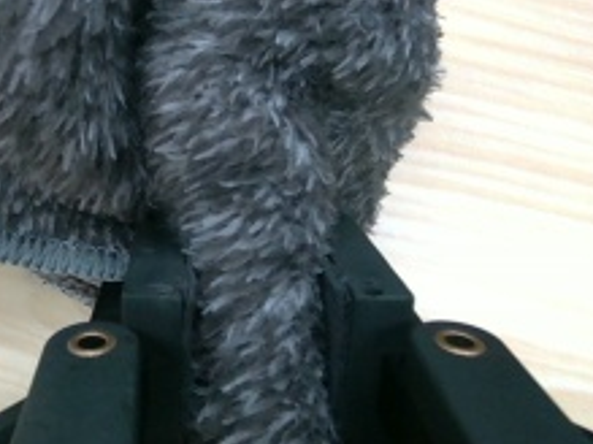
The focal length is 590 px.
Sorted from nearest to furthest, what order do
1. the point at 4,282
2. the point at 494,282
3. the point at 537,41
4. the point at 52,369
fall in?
the point at 52,369 < the point at 4,282 < the point at 494,282 < the point at 537,41

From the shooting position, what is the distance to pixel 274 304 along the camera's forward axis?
0.08m

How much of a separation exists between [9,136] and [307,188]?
4.4cm

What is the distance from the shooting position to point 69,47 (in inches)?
3.00

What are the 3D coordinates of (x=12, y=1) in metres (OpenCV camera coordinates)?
(-0.037, -0.029, 0.071)

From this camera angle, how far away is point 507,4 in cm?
30.9

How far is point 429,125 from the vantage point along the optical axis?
0.847ft

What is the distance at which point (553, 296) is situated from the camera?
23.1cm

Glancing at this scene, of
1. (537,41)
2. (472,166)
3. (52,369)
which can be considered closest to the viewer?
(52,369)

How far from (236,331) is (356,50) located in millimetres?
42

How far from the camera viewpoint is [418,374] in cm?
7.3

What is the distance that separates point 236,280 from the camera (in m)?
0.08

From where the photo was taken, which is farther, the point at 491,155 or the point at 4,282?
the point at 491,155

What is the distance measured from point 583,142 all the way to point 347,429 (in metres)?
0.23

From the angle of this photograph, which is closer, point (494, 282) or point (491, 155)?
point (494, 282)

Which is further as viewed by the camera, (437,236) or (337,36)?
(437,236)

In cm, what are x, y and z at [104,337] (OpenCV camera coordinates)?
(-2.4, 1.5, 7.1)

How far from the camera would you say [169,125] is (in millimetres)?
81

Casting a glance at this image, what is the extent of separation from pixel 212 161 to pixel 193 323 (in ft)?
0.07

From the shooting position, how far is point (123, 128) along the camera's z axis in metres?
0.09

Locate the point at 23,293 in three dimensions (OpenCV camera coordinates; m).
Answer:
(-0.090, 0.024, 0.182)

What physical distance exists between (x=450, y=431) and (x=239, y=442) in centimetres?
2.9
